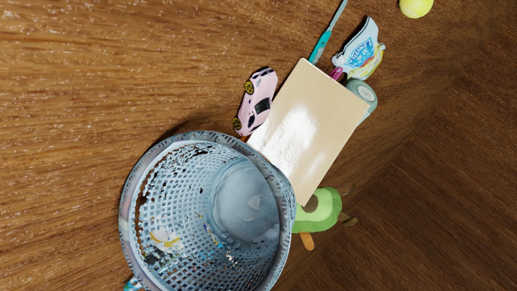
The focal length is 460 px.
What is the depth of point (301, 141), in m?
0.767
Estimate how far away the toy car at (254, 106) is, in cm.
69.9
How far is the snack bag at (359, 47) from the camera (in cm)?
92.1
